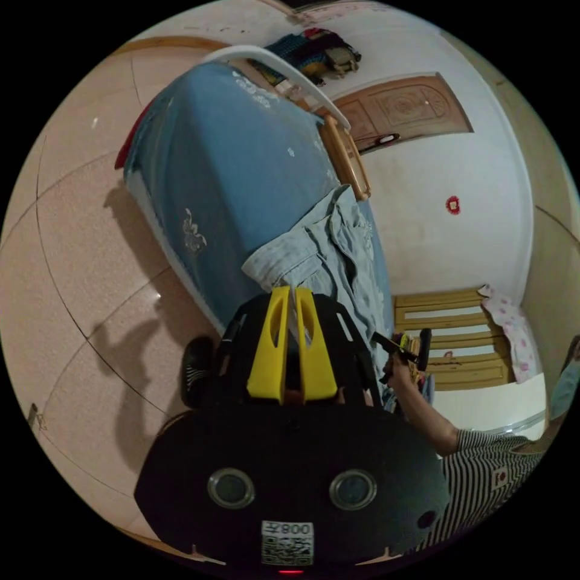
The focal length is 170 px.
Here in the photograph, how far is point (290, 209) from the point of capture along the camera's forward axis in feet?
1.073

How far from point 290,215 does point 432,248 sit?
3.359m

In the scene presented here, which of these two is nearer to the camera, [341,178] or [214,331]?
[341,178]

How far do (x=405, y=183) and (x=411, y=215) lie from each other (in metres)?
0.557

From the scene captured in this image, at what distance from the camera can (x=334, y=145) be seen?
0.533m

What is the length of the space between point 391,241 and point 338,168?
9.021ft

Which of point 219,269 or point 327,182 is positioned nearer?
point 219,269

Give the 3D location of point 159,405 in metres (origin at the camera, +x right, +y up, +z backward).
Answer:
(-0.592, -0.497, -0.514)

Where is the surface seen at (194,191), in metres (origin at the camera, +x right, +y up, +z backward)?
(-0.179, 0.189, -0.249)

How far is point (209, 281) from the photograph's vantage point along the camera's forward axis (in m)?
0.388

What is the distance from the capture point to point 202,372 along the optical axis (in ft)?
2.111

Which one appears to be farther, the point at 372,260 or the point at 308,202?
the point at 372,260

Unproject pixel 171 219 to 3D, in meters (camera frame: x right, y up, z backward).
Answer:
(-0.288, 0.180, -0.321)

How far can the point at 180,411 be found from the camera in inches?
22.91

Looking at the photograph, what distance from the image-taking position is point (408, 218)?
2.342 meters

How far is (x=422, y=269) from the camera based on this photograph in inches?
106.66

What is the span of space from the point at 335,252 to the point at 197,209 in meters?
0.346

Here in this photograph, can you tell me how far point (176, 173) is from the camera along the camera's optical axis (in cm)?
23.7

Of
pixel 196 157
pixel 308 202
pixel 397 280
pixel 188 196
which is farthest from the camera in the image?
pixel 397 280

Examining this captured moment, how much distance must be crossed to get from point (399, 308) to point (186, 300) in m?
3.485

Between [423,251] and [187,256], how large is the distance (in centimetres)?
351.0

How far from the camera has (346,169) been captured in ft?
1.889

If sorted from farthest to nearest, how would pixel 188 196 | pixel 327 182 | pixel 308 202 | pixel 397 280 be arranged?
pixel 397 280
pixel 327 182
pixel 308 202
pixel 188 196
